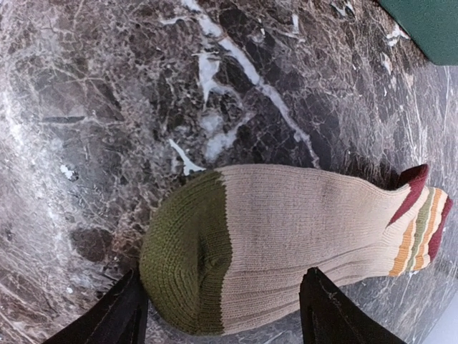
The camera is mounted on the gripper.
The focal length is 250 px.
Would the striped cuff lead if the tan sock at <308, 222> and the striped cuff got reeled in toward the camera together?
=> no
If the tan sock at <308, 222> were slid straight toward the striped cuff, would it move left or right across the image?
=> right
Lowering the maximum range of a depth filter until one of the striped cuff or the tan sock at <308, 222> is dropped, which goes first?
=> the striped cuff
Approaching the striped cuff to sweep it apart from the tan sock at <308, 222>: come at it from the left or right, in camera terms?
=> left
